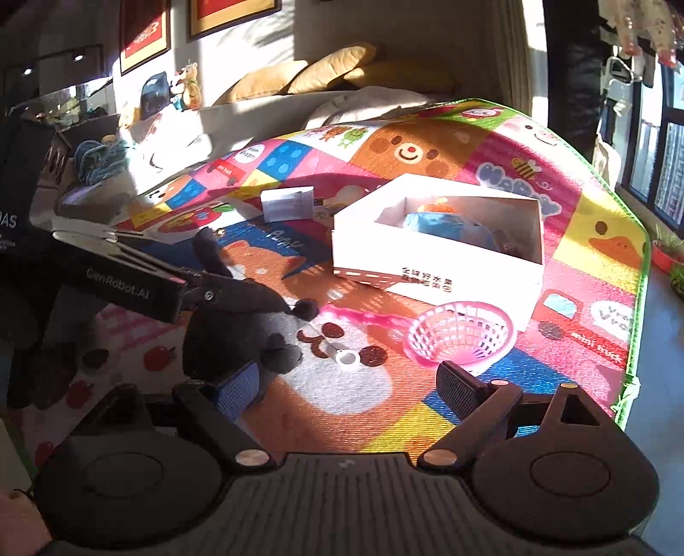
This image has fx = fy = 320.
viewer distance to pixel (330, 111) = 96.1 cm
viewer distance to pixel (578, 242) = 36.4 cm
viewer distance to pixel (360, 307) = 29.2 cm
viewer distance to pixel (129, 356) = 23.2 cm
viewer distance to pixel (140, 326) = 26.6 cm
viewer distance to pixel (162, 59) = 146.3 cm
